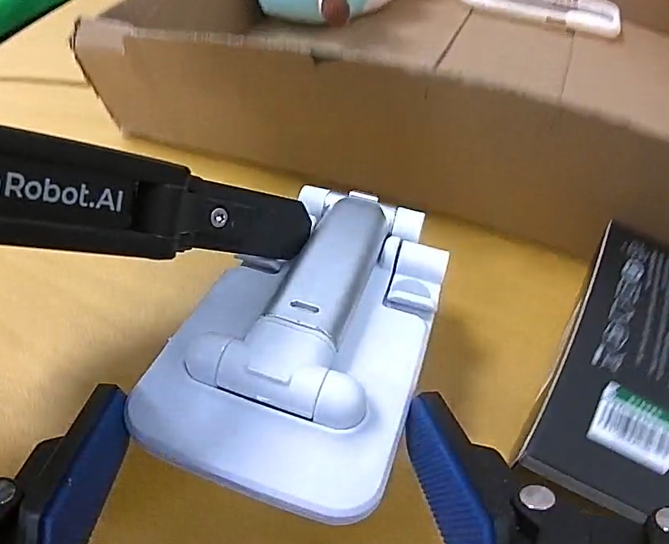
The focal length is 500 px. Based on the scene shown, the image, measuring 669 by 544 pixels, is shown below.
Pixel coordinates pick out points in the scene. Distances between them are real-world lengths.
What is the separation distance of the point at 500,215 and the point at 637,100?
0.603 feet

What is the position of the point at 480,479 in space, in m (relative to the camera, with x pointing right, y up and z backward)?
(0.029, -0.040, -0.088)

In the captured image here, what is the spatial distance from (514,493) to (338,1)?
31.4 centimetres

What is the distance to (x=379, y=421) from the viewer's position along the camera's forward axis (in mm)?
114

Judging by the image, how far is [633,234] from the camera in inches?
6.29

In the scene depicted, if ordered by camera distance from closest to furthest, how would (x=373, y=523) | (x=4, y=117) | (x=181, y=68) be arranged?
1. (x=373, y=523)
2. (x=181, y=68)
3. (x=4, y=117)

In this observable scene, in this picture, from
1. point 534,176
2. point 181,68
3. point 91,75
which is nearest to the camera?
point 534,176

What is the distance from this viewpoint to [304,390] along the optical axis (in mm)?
109

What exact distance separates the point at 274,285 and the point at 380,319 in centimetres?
3.2

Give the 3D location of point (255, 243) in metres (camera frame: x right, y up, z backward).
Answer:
(-0.021, 0.008, -0.132)

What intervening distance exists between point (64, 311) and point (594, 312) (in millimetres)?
220

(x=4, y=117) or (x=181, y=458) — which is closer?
(x=181, y=458)

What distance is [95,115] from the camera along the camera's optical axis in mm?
330

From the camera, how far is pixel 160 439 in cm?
10.3

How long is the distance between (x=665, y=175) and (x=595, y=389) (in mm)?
83

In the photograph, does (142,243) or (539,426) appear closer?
(142,243)

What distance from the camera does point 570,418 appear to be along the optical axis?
0.121 m

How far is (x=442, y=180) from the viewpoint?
8.17 inches

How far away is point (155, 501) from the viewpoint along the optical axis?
15.2 centimetres

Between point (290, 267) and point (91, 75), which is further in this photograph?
point (91, 75)

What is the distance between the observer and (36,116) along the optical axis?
0.347m

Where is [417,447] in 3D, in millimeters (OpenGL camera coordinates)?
(21, -42, -114)

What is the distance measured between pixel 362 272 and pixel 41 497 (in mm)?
99
